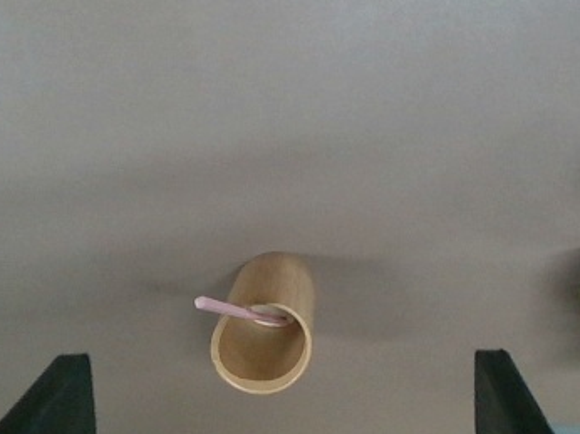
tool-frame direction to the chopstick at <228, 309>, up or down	Down
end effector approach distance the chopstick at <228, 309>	13.2 in
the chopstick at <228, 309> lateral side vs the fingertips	Left
